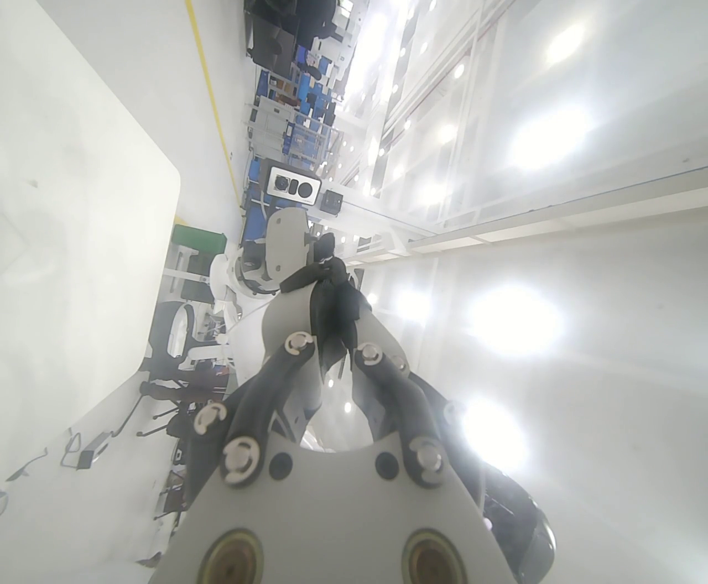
The point at <339, 17> sits 11.5 ft from the camera.
In this image, the depth of the point at <151, 450> is roughly 10.0 ft.
The picture puts the point at <524, 347> at a depth of 15.9 ft.
